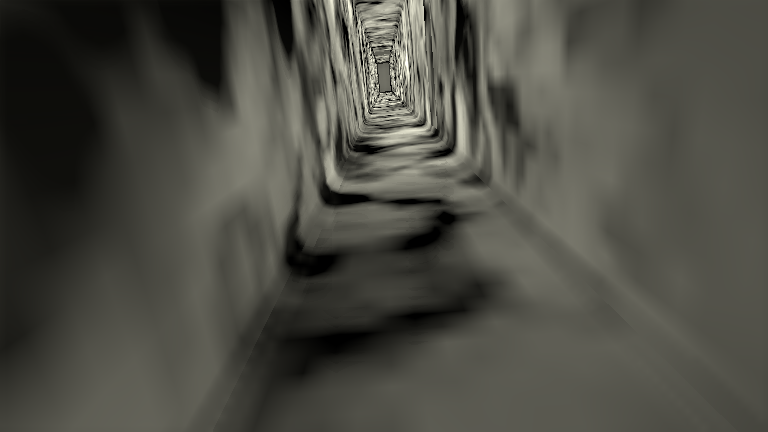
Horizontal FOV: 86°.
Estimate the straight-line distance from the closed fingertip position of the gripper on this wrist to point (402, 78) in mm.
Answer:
352

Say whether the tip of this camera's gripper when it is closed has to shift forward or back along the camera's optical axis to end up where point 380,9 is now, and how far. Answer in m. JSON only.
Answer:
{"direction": "forward", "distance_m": 0.182}

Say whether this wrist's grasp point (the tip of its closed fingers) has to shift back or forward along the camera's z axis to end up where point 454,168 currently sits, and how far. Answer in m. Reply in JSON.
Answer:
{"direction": "back", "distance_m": 0.051}

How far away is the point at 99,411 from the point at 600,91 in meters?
0.047

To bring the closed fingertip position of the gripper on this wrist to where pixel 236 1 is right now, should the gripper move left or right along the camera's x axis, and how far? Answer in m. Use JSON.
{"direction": "left", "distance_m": 0.018}

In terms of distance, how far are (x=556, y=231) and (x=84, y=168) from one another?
5.3 cm

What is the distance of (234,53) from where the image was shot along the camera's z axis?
46 millimetres

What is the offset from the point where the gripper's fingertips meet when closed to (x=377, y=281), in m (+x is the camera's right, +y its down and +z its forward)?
(-0.002, -0.015, -0.113)

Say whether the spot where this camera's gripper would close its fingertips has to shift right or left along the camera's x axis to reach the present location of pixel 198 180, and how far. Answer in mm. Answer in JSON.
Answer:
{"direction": "left", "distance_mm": 17}

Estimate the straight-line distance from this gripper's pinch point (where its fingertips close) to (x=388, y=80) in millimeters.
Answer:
1134

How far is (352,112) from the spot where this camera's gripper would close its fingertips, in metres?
0.081

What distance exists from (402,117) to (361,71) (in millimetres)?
53

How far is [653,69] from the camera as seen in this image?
0.108 feet

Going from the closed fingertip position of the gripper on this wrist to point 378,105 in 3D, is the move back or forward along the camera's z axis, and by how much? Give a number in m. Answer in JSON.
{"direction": "forward", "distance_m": 0.344}

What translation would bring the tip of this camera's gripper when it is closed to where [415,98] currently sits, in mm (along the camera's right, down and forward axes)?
(22, -108, 129)

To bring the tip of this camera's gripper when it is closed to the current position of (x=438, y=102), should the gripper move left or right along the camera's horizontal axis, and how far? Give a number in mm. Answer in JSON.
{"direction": "right", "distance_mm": 22}

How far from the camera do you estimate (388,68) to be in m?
1.207

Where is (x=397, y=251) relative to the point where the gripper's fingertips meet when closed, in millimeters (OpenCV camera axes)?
(1, -18, -104)

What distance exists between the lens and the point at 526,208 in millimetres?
68

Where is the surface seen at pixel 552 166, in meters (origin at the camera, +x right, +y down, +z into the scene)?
(0.023, -0.007, 0.055)
